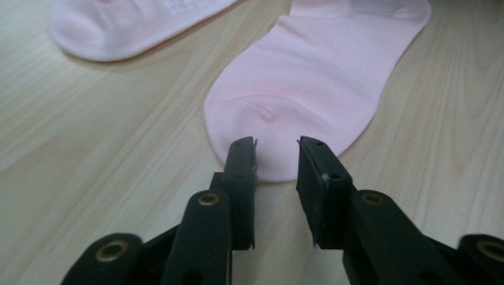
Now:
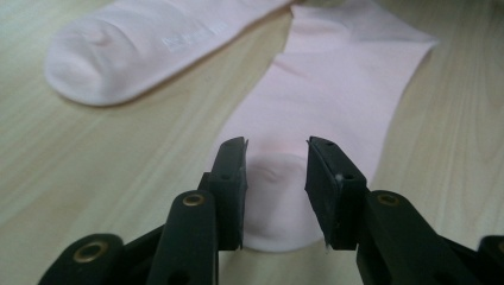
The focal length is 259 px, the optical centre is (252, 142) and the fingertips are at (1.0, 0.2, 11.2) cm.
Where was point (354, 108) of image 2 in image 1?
[352, 66]
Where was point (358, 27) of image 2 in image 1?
out of view
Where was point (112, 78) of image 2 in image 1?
[115, 34]
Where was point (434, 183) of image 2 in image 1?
[425, 135]
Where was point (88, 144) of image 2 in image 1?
[92, 96]
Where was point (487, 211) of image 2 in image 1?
[474, 161]
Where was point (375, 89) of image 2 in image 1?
[372, 52]
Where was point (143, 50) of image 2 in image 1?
[146, 10]
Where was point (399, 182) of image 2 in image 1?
[392, 134]
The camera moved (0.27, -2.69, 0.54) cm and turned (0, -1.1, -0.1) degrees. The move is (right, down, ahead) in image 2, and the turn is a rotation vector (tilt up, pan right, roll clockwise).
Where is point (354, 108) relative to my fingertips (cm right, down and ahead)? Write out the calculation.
Match in image 1: (352, 66)
Lens distortion: small
With the camera's turn undone = (352, 66) rotated by (0, 1.1, 0.1) degrees = (358, 66)
Shift in y = 66 - 108 = -42 px
Pixels from centre = 66 - 142 = -76 px
Depth = (focal length · move down - pixels from centre · move ahead) / shift = (259 · (-2.69) - (-76) · 0.54) / (-42) = (-696.71 - (-41.04)) / (-42) = -655.67 / (-42) = 15.6 cm
Right of the camera = (x - centre x) · depth / focal length = (354 - 252) · 15.6 / 259 = 6.1 cm
Down from the camera = (y - centre y) · depth / focal length = (108 - 142) · 15.6 / 259 = -2.0 cm
From the fingertips = (right, down, depth) - fingertips = (6.1, -2.0, 15.6) - (1.0, 0.2, 11.2) = (5.1, -2.2, 4.4) cm
Is that point where the fingertips would close? no
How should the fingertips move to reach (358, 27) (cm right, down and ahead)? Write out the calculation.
Match in image 1: out of view, so can't triangulate
Depth ≈ 19.0 cm
Right of the camera = (x - centre x) · depth / focal length = (358 - 252) · 19.0 / 259 = 7.8 cm
Down from the camera = (y - centre y) · depth / focal length = (27 - 142) · 19.0 / 259 = -8.4 cm
From the fingertips = (right, down, depth) - fingertips = (7.8, -8.4, 19.0) - (1.0, 0.2, 11.2) = (6.8, -8.6, 7.8) cm
Is that point where the fingertips would close? no
